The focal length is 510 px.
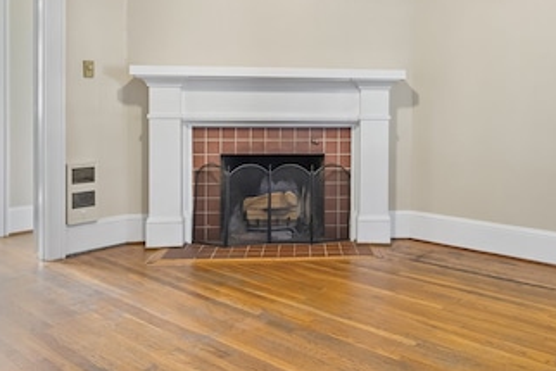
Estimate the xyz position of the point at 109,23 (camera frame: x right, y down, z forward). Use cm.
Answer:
(-122, -121, 383)

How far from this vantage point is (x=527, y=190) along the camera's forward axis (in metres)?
3.27

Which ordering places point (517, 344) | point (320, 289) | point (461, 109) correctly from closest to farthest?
point (517, 344) < point (320, 289) < point (461, 109)

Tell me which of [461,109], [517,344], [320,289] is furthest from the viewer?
[461,109]

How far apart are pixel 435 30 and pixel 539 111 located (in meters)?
0.99

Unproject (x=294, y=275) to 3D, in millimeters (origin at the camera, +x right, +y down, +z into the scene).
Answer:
(120, 542, 3239)

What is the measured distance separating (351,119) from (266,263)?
1.19m

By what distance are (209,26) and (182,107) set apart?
0.66 m

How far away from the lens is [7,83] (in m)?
4.40

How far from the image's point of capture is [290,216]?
3.98m

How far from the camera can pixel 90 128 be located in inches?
152

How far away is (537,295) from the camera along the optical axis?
2.73 meters

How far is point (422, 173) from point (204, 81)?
178 centimetres

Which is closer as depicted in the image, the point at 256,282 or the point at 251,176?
the point at 256,282

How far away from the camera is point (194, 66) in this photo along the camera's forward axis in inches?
151

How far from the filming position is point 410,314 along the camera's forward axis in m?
2.57

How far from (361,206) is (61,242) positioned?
2.09 meters

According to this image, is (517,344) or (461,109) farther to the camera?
(461,109)

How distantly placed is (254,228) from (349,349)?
185 cm

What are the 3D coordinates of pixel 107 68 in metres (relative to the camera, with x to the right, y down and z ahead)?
(-1.23, -0.88, 3.87)

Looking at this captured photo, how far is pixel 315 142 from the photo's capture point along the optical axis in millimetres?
3863

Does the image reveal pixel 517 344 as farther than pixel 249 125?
No

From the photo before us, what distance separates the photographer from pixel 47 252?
12.3 feet
